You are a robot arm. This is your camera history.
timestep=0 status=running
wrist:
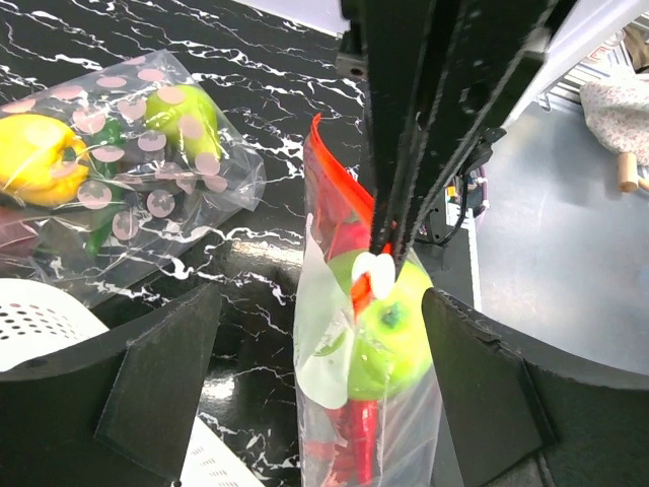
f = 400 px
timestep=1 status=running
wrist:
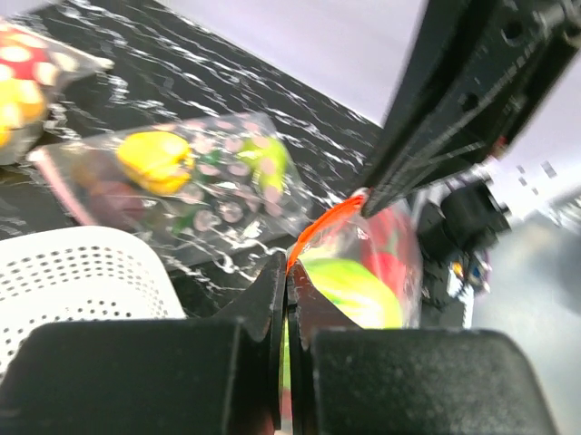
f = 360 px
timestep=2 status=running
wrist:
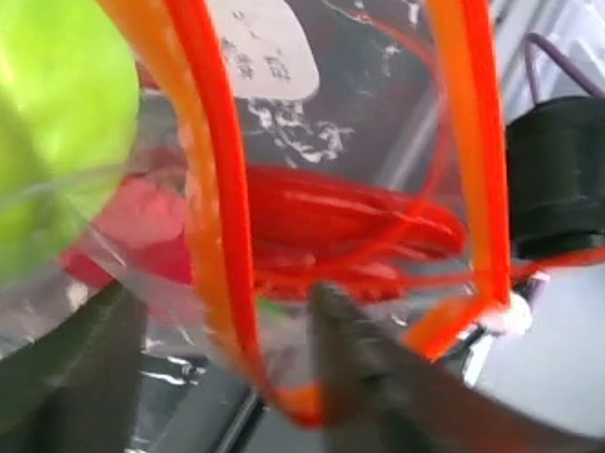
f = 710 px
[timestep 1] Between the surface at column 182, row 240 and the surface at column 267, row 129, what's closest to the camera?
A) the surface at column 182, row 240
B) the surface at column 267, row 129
A
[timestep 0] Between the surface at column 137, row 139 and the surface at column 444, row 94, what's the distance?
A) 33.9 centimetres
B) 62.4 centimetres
A
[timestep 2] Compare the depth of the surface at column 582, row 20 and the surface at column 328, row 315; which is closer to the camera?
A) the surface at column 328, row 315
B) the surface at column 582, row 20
A
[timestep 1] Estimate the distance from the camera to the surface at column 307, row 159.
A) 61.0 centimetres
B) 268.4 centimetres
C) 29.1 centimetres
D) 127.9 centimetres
A
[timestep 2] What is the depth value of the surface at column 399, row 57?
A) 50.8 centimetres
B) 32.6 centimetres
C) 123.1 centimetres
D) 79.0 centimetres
A
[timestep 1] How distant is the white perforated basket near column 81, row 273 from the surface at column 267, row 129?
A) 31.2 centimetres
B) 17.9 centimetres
A
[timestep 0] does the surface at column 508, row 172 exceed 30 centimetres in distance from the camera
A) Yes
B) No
A
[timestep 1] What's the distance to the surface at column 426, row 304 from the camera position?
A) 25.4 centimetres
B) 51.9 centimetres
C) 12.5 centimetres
B
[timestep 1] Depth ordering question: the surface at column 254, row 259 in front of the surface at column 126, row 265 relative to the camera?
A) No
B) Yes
A
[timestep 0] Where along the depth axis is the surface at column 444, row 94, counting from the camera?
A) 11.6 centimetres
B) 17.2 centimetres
A
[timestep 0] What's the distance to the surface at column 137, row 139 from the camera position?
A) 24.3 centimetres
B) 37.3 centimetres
B
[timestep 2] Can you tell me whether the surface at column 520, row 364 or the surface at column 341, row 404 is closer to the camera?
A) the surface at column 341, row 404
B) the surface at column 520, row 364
A
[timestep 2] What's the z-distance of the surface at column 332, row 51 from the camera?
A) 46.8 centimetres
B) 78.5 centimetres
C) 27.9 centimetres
A
